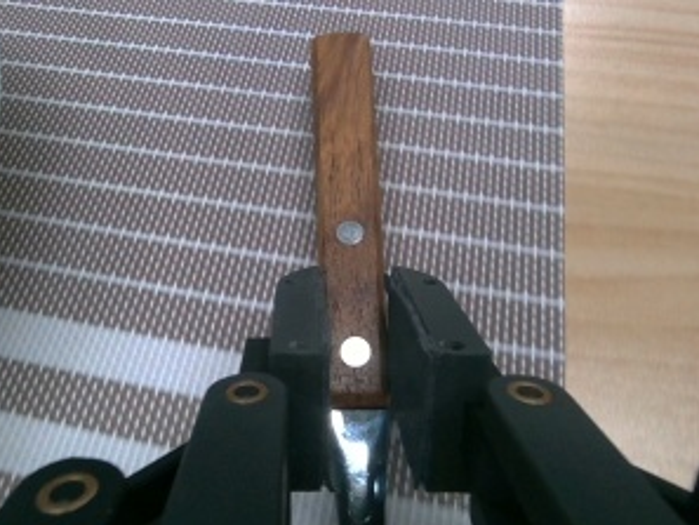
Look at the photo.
distance camera the placemat
(in m) No need to be exact. Reply in plain English.
=> Relative to the camera, the placemat sits at a depth of 0.13 meters.
distance camera the wooden handle
(in m) No need to be exact. Reply in plain English.
=> Relative to the camera, the wooden handle sits at a depth of 0.10 meters.
What's the minimum gripper opening that fits around the wooden handle (m)? No need to be exact. Reply in plain English.
=> The width across the wooden handle works out to 0.01 meters.
